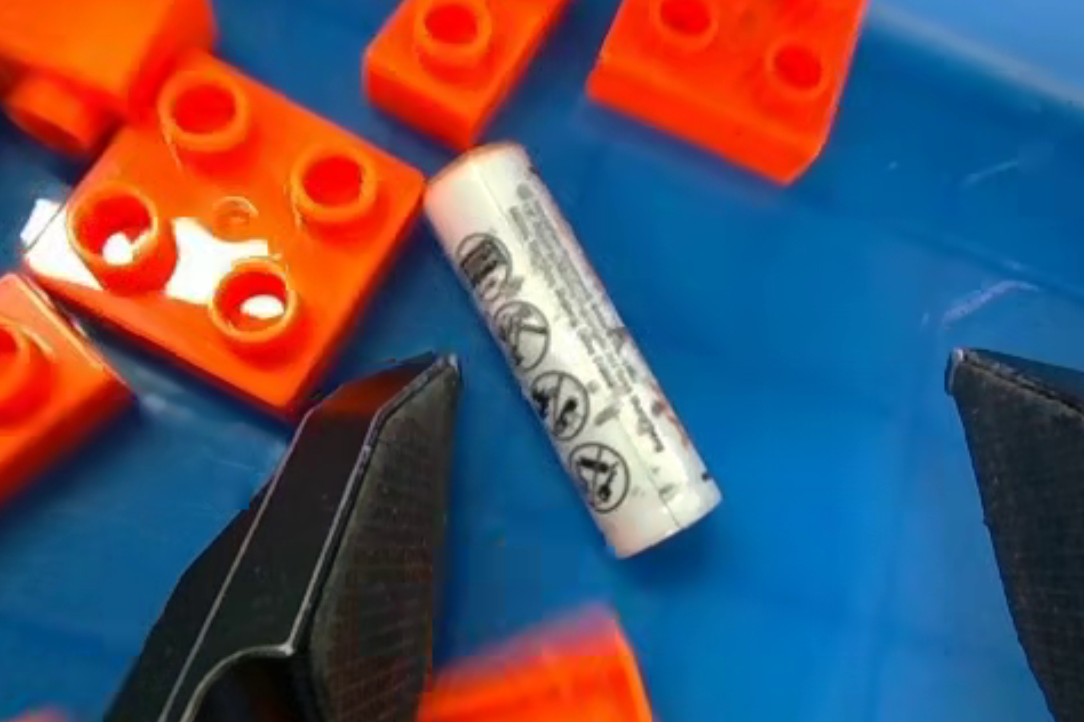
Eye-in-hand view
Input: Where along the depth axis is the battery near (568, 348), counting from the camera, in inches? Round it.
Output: 4 inches.
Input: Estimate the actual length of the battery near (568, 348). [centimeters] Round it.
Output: 5 centimeters.
